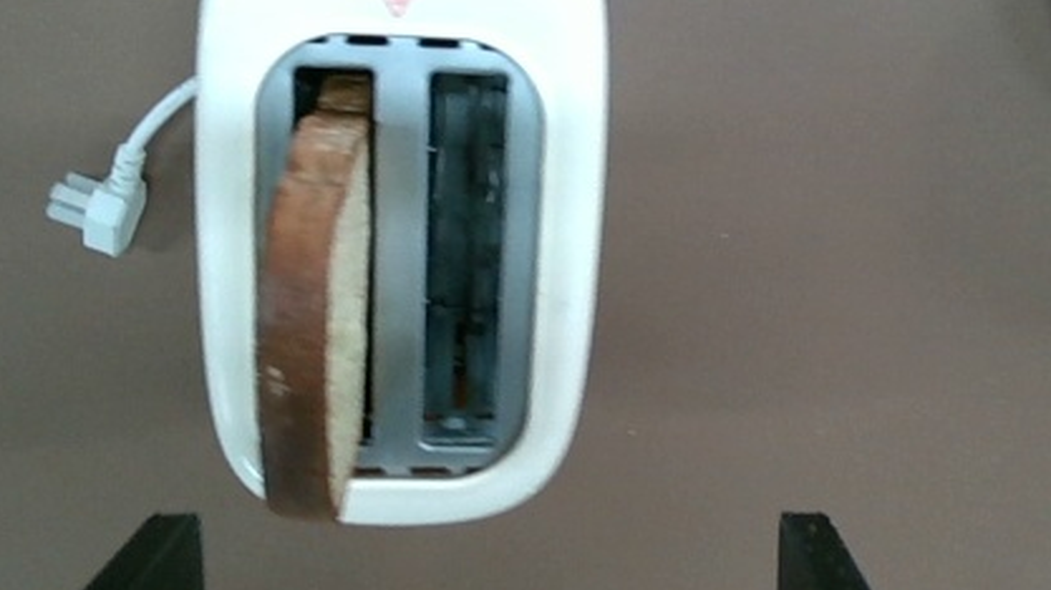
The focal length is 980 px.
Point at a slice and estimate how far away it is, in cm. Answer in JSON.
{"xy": [321, 223], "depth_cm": 25.0}
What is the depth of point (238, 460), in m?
0.324
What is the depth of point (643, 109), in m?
0.477
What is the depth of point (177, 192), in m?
0.464
